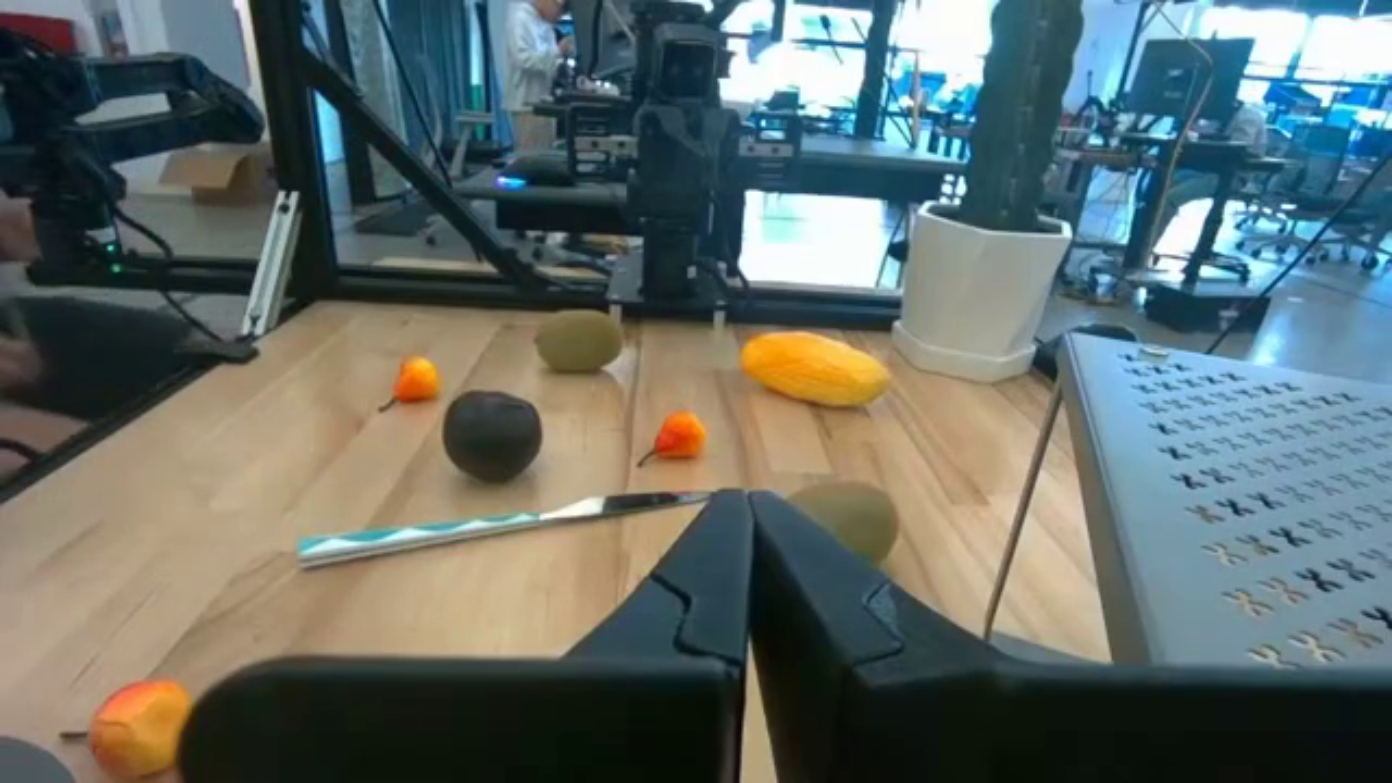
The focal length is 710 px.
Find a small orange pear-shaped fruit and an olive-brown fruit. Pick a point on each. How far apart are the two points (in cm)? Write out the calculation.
Small orange pear-shaped fruit: at (418, 377), depth ≈ 51.7 cm
Olive-brown fruit: at (577, 336), depth ≈ 58.3 cm
Offset in the image plane ≈ 11.2 cm
Depth offset = 58.3 − 51.7 = 6.6 cm
Distance = √(offset in the image plane² + depth offset²) = √(11.2² + 6.6²) = 13.0 cm
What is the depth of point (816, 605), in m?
0.068
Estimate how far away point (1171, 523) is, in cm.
15.6
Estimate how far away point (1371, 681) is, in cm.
3.6
